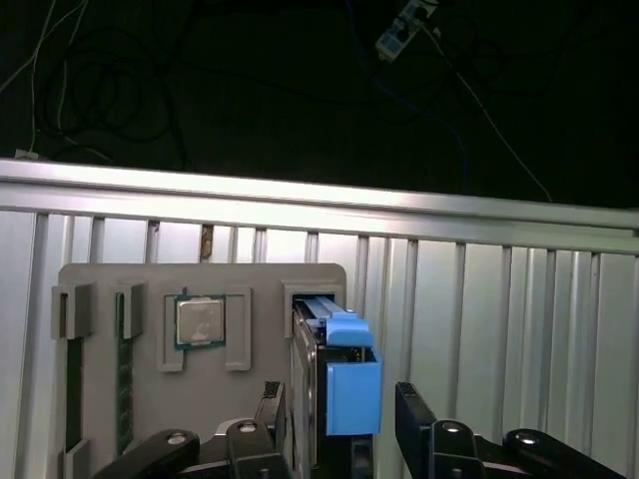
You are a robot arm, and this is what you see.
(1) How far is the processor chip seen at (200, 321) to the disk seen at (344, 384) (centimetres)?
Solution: 16.5
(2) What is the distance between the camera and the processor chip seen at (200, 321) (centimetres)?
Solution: 28.0
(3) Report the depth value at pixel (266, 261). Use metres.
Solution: 0.301
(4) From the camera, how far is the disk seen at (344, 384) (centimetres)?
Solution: 14.5
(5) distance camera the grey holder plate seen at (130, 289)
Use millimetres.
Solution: 263
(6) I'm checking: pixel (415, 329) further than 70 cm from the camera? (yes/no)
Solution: no
